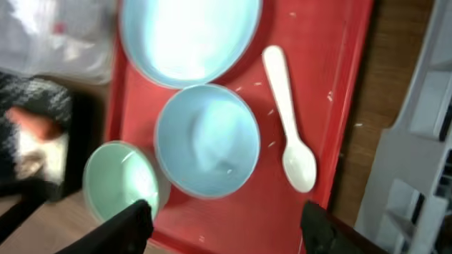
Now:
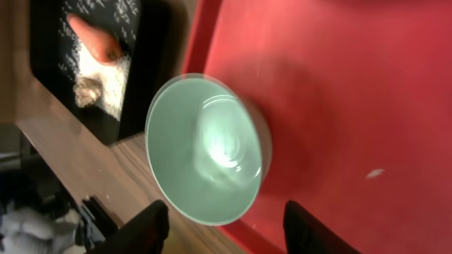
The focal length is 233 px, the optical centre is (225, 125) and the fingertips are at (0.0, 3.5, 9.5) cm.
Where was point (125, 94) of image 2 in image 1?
[66, 160]
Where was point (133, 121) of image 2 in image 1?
[72, 181]
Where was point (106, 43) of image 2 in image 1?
[46, 125]
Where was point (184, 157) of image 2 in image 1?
[116, 197]
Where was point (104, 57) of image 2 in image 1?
[45, 136]
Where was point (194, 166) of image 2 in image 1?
[124, 201]
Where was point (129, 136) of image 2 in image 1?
[70, 193]
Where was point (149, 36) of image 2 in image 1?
[80, 117]
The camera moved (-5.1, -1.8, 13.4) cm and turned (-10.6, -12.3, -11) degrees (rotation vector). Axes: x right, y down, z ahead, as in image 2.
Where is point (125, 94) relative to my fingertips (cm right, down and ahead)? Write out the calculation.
Same point in image 1: (66, 160)
Lens distortion: small
With the camera's turn undone = (66, 160) rotated by (10.6, 12.3, 11) degrees = (131, 92)
Disparity in x = 131 - 125 = 6 px, too small to triangulate
Estimated depth ≈ 24.3 cm
Right of the camera ≈ -10.5 cm
Down from the camera ≈ -3.4 cm
From the fingertips = (right, down, depth) - fingertips = (-10.5, -3.4, 24.3) - (0.0, 3.5, 9.5) = (-10.5, -6.9, 14.8) cm
Between the fingers? no
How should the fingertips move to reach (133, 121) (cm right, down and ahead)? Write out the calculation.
Same point in image 1: (72, 181)
Lens distortion: small
With the camera's turn undone = (72, 181) rotated by (10.6, 12.3, 11) degrees = (134, 112)
Disparity in y = 112 - 121 = -9 px, too small to triangulate
Estimated depth ≈ 27.3 cm
Right of the camera = (x - centre x) * depth / focal length = (133 - 225) * 27.3 / 233 = -10.8 cm
Down from the camera = (y - centre y) * depth / focal length = (121 - 125) * 27.3 / 233 = -0.5 cm
From the fingertips = (right, down, depth) - fingertips = (-10.8, -0.5, 27.3) - (0.0, 3.5, 9.5) = (-10.8, -4.0, 17.8) cm
Between the fingers? no
